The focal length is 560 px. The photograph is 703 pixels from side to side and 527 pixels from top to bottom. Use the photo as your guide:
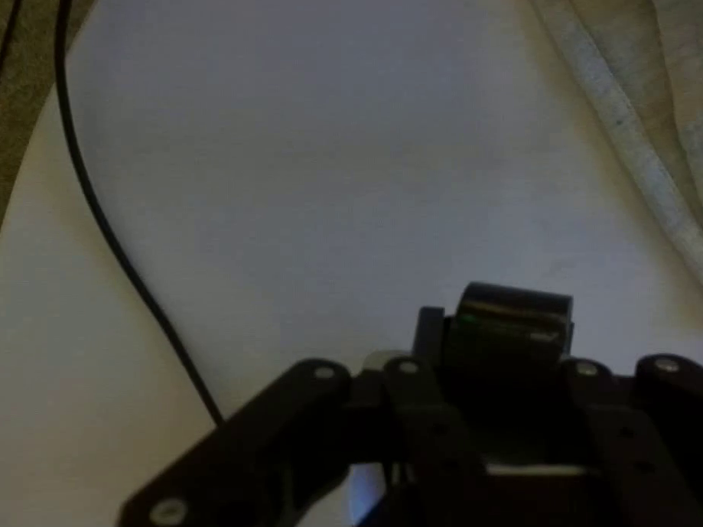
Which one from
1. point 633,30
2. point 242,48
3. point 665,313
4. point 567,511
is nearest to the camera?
point 567,511

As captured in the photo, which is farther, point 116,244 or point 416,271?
point 116,244

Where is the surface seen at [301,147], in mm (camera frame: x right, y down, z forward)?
(-28, -65, 311)

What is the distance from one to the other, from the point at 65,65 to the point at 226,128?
112 millimetres

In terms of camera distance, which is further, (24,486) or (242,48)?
(24,486)

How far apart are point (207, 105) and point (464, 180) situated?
152 millimetres

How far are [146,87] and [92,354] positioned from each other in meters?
0.180

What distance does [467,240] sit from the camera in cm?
29.8

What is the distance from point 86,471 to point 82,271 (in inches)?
5.79

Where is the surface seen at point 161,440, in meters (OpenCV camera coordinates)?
(-0.128, 0.119, 0.375)

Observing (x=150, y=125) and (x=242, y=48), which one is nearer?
(x=242, y=48)

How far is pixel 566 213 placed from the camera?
11.12 inches

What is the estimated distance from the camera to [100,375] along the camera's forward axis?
0.379 m

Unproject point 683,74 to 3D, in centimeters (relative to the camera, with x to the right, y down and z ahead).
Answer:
(14.7, -8.4, 25.0)

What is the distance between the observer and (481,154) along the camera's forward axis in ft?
0.943

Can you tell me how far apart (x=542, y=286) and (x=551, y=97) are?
9.4cm

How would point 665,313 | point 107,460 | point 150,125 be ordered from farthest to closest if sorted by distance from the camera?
point 107,460 > point 150,125 > point 665,313

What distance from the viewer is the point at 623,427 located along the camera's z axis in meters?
0.099

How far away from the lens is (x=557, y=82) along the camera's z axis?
0.893 ft

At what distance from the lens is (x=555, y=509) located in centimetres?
8.8

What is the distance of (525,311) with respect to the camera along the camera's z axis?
136 mm

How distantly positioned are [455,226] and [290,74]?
12.2 centimetres

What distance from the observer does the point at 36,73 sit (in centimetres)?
119.8
